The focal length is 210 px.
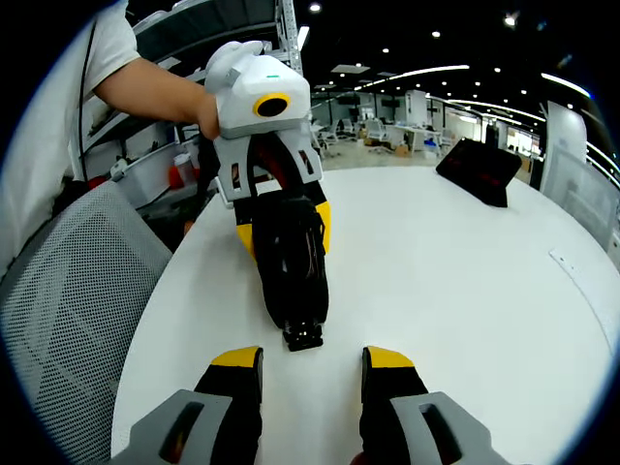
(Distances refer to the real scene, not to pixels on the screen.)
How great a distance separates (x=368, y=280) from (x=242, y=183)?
142mm

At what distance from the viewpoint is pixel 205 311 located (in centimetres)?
16.6

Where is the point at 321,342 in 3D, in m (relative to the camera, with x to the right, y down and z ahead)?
(0.006, 0.067, 0.131)

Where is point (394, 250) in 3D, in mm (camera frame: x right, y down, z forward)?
(88, 5, 210)

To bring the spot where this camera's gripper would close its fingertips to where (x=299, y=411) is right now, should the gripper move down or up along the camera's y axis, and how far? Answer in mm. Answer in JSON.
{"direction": "down", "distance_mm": 39}

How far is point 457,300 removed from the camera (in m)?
0.144

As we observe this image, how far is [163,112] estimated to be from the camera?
0.590ft

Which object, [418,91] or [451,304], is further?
[418,91]

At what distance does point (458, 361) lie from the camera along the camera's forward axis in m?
0.101

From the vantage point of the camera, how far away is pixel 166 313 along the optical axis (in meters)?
0.164

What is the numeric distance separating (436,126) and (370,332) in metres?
5.967

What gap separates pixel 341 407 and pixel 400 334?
68mm

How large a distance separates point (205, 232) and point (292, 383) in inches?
10.69

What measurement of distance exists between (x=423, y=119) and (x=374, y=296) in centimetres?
592.7

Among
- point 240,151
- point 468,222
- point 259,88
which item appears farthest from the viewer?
point 468,222

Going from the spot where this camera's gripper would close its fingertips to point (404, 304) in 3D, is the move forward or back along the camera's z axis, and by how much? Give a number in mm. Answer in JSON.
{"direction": "forward", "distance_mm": 27}

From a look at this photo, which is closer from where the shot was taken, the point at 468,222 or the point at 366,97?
the point at 468,222

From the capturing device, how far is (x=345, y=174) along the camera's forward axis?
0.451m

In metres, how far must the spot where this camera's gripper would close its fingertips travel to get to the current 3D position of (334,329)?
0.021

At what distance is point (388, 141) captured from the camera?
3.886 m

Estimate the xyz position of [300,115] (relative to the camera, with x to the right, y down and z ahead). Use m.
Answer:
(-0.010, -0.106, 0.143)

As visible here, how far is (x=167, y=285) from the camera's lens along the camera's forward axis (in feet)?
0.659

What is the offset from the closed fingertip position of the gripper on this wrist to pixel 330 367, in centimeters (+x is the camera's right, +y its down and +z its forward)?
(0.8, 1.9, -0.7)

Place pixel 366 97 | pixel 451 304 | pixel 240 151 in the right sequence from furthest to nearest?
pixel 366 97 → pixel 240 151 → pixel 451 304

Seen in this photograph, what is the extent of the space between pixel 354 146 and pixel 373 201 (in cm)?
456.8

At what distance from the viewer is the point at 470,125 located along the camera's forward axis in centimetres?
339.8

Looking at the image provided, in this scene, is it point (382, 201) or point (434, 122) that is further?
point (434, 122)
